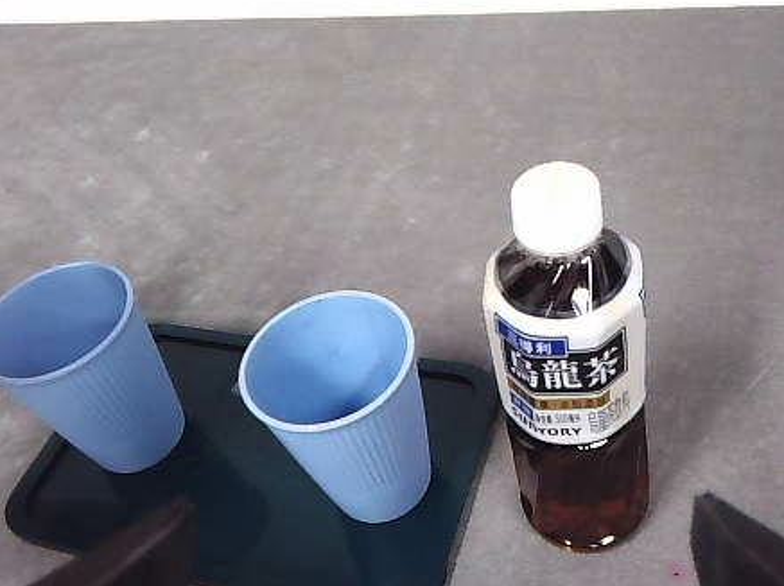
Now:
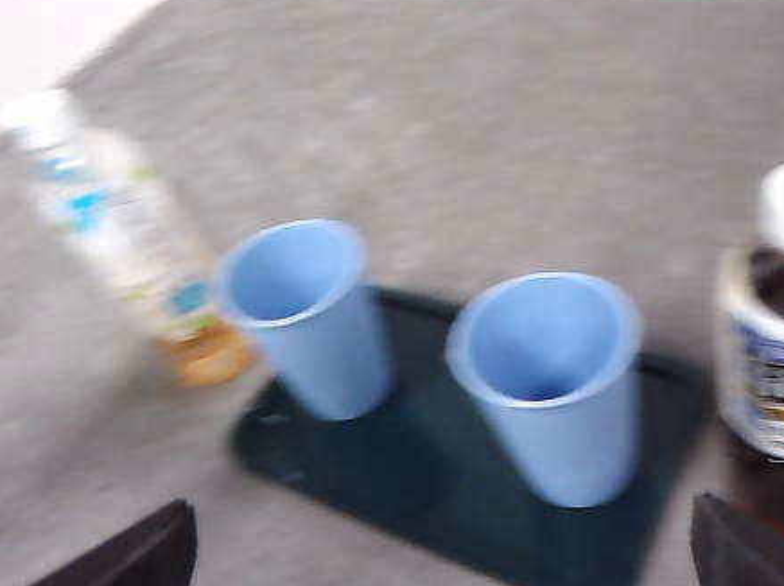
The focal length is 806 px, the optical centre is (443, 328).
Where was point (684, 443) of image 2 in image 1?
[481, 443]
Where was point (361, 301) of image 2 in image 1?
[142, 343]
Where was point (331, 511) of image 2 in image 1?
hidden
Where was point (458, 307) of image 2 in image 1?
[250, 336]
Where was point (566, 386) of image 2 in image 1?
[356, 403]
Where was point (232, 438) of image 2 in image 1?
[15, 507]
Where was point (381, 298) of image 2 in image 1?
[166, 336]
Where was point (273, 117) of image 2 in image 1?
[44, 155]
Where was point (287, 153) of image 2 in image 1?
[62, 192]
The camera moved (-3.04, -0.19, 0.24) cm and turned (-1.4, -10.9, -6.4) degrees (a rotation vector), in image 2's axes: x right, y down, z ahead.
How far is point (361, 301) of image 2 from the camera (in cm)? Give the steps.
Same point in image 1: (142, 343)
Lens distortion: small
Corrected for the turn = (142, 343) rotated by (1.4, 10.9, 6.4) degrees = (308, 299)
Shift in x = 308 − 361 = -53 px
Pixels from centre = 308 − 443 = -135 px
Depth = (focal length × move right − pixels from centre × move ahead) ÷ shift = (806 × (-3.04) − (-135) × 0.24) ÷ (-53) = (-2450.24 − (-32.4)) ÷ (-53) = -2417.84 ÷ (-53) = 45.6 cm
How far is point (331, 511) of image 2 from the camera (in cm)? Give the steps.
Same point in image 1: hidden, so can't triangulate
Depth by eye ≈ 46.2 cm
